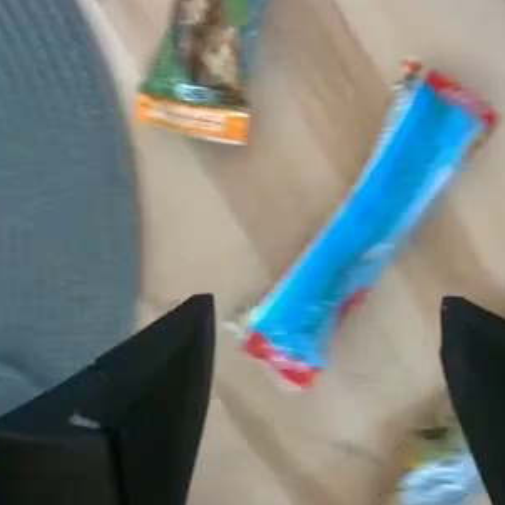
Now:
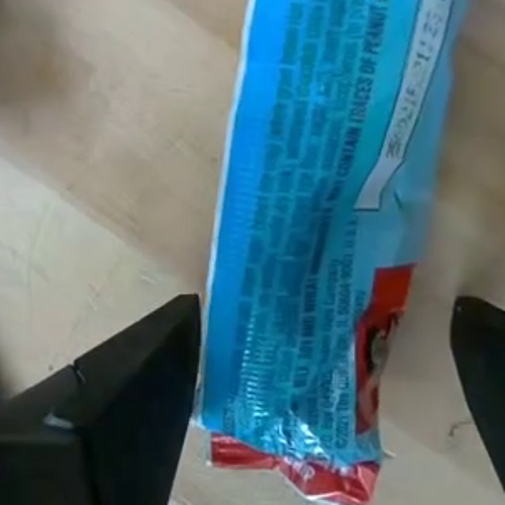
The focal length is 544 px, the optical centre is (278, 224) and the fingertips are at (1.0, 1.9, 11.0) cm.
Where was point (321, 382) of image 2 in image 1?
[319, 322]
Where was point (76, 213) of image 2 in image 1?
[226, 212]
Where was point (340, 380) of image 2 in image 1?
[326, 324]
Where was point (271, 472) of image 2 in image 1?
[271, 363]
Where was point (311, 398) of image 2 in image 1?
[312, 327]
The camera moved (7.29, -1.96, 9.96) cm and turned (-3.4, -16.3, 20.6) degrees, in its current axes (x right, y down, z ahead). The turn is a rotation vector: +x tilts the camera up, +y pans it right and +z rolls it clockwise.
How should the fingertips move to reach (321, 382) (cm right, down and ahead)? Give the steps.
Same point in image 1: (319, 322)
Lens distortion: small
Corrected for the turn = (319, 322) rotated by (3.4, 16.3, -20.6) degrees = (507, 245)
Shift in x = 507 − 321 = 186 px
Pixels from centre = 507 − 278 = 229 px
Depth = (focal length × move right − pixels from centre × move ahead) / shift = (544 × 7.29 − 229 × 9.96) / 186 = (3965.76 − 2280.84) / 186 = 1684.92 / 186 = 9.1 cm
Right of the camera = (x − centre x) × depth / focal length = (321 − 278) × 9.1 / 544 = 0.7 cm
Down from the camera = (y − centre y) × depth / focal length = (382 − 224) × 9.1 / 544 = 2.6 cm
From the fingertips = (right, down, depth) − fingertips = (0.7, 2.6, 9.1) − (1.0, 1.9, 11.0) = (-0.3, 0.7, -1.9) cm
Between the fingers? yes
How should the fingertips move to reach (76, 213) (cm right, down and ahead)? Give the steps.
Same point in image 1: (226, 212)
Lens distortion: small
Corrected for the turn = (226, 212) rotated by (3.4, 16.3, -20.6) degrees = (372, 171)
Shift in x = 372 − 76 = 296 px
Pixels from centre = 372 − 278 = 94 px
Depth = (focal length × move right − pixels from centre × move ahead) / shift = (544 × 7.29 − 94 × 9.96) / 296 = (3965.76 − 936.24) / 296 = 3029.52 / 296 = 10.2 cm
Right of the camera = (x − centre x) × depth / focal length = (76 − 278) × 10.2 / 544 = -3.8 cm
Down from the camera = (y − centre y) × depth / focal length = (213 − 224) × 10.2 / 544 = -0.2 cm
From the fingertips = (right, down, depth) − fingertips = (-3.8, -0.2, 10.2) − (1.0, 1.9, 11.0) = (-4.8, -2.1, -0.8) cm
Between the fingers? no
